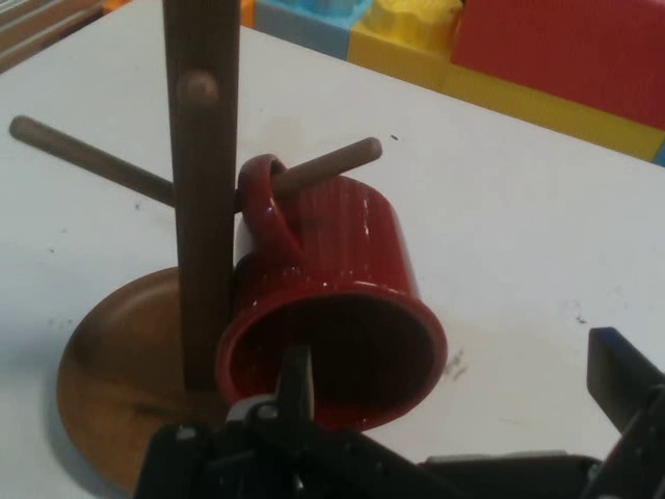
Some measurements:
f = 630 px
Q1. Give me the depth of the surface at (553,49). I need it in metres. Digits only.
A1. 0.789

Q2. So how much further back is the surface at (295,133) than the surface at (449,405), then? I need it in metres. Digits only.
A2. 0.170

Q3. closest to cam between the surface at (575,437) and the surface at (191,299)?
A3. surface at (191,299)

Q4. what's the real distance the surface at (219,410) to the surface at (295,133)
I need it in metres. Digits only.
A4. 0.278

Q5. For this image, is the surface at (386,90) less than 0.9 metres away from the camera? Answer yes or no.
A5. yes

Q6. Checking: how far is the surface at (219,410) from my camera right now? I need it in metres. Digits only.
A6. 0.327

